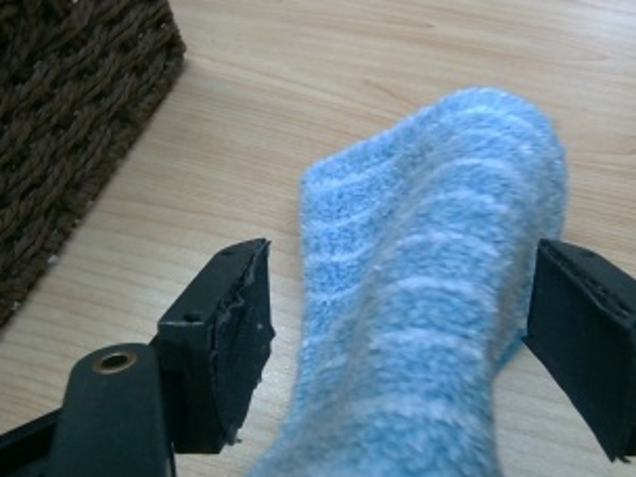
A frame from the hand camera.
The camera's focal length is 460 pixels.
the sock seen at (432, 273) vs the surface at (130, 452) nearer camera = the surface at (130, 452)
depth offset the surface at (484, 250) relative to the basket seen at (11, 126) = -61 millimeters
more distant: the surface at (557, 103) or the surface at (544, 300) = the surface at (557, 103)
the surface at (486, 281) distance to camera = 95 millimeters
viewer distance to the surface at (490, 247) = 91 millimeters
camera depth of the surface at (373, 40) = 252 millimeters
